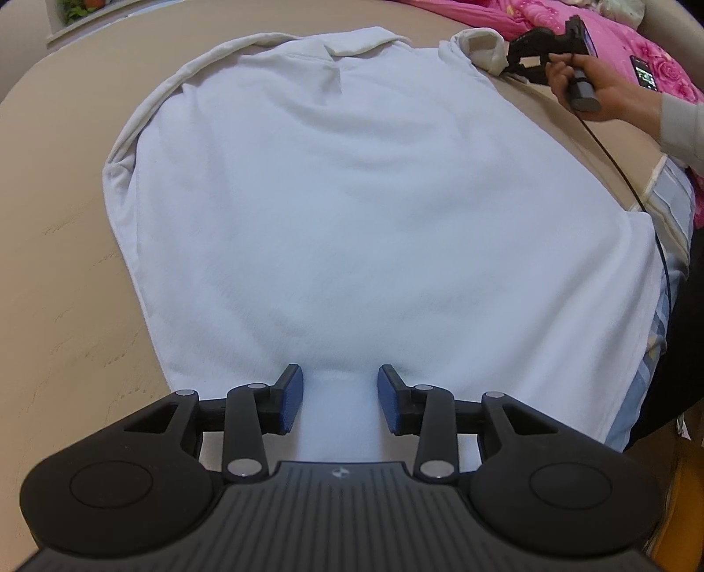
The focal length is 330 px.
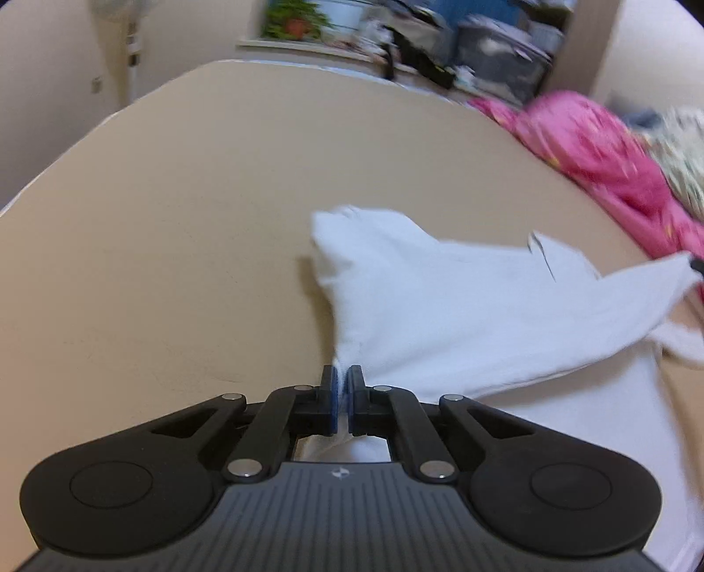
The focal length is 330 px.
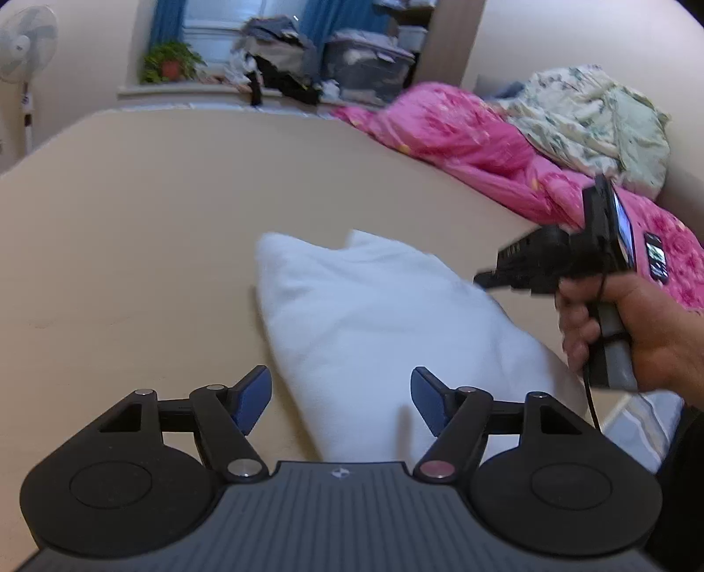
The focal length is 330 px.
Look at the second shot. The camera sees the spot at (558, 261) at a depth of 33.3 centimeters.
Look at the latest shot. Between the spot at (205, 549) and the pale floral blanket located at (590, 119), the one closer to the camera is the spot at (205, 549).
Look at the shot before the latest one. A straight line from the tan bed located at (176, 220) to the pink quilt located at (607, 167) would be 113.9 centimeters long.
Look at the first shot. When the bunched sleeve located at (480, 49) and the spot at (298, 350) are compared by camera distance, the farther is the bunched sleeve located at (480, 49).
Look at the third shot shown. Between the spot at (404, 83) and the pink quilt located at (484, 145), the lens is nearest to the pink quilt located at (484, 145).
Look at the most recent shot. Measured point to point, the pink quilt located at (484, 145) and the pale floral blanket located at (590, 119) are 51.1 centimeters apart.
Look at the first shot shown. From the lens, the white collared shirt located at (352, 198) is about 19.6 centimeters away.
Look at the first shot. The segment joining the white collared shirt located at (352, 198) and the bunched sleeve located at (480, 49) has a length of 41.1 centimeters.
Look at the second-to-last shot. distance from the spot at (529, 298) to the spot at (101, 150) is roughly 53.9 centimeters
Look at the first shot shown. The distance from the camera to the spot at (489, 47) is 35.8 centimeters.
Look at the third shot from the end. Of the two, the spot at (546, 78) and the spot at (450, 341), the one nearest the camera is the spot at (450, 341).
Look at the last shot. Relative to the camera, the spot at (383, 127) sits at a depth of 117.3 centimeters.
